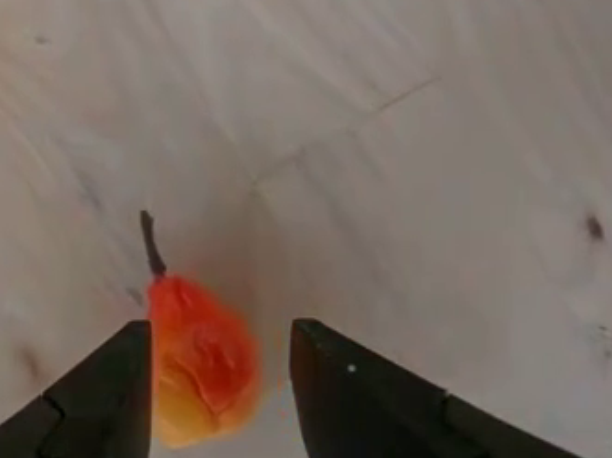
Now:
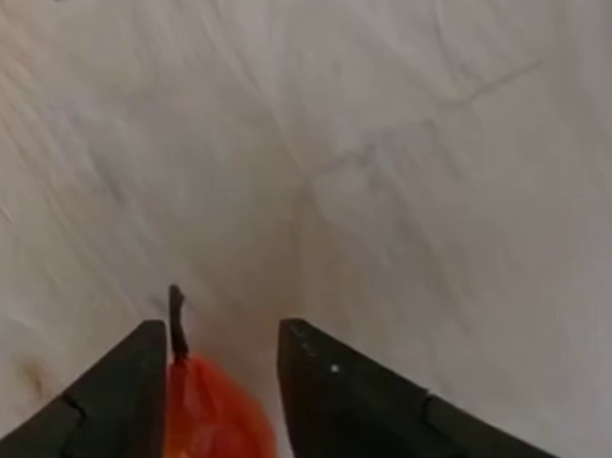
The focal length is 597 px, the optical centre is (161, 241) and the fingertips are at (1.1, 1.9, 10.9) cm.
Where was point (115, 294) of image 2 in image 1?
[97, 288]
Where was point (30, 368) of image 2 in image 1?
[26, 353]
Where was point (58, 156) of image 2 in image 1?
[45, 172]
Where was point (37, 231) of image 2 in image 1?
[30, 237]
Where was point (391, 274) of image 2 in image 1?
[329, 257]
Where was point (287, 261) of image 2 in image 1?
[241, 249]
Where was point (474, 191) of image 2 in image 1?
[392, 186]
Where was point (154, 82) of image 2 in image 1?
[123, 107]
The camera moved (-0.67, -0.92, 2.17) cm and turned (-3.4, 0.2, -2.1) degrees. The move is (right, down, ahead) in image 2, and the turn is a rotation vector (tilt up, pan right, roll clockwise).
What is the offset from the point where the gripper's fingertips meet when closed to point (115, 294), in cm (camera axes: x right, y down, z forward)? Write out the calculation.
In image 1: (97, 288)
Lens distortion: small
Without the rotation = (97, 288) rotated by (3.4, -0.2, 2.1) degrees = (94, 250)
Parallax in y = 250 − 294 = -44 px
Pixels from centre = 250 − 241 = 9 px
Depth = (focal length × move down − pixels from centre × move ahead) ÷ parallax = (597 × (-0.92) − 9 × 2.17) ÷ (-44) = (-549.24 − 19.53) ÷ (-44) = -568.77 ÷ (-44) = 12.9 cm
Right of the camera = (x − centre x) × depth ÷ focal length = (115 − 161) × 12.9 ÷ 597 = -1.0 cm
Down from the camera = (y − centre y) × depth ÷ focal length = (294 − 241) × 12.9 ÷ 597 = 1.1 cm
Offset = (right, down, depth) − fingertips = (-1.0, 1.1, 12.9) − (1.1, 1.9, 10.9) = (-2.1, -0.8, 2.0) cm
Between the fingers? no
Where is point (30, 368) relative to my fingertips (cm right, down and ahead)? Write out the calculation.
In image 1: (26, 353)
Lens distortion: small
Without the rotation = (26, 353) rotated by (3.4, -0.2, 2.1) degrees = (22, 312)
Parallax in y = 312 − 368 = -56 px
Pixels from centre = 312 − 241 = 71 px
Depth = (focal length × move down − pixels from centre × move ahead) ÷ parallax = (597 × (-0.92) − 71 × 2.17) ÷ (-56) = (-549.24 − 154.07) ÷ (-56) = -703.31 ÷ (-56) = 12.6 cm
Right of the camera = (x − centre x) × depth ÷ focal length = (30 − 161) × 12.6 ÷ 597 = -2.8 cm
Down from the camera = (y − centre y) × depth ÷ focal length = (368 − 241) × 12.6 ÷ 597 = 2.7 cm
Offset = (right, down, depth) − fingertips = (-2.8, 2.7, 12.6) − (1.1, 1.9, 10.9) = (-3.9, 0.8, 1.7) cm
Between the fingers? maybe
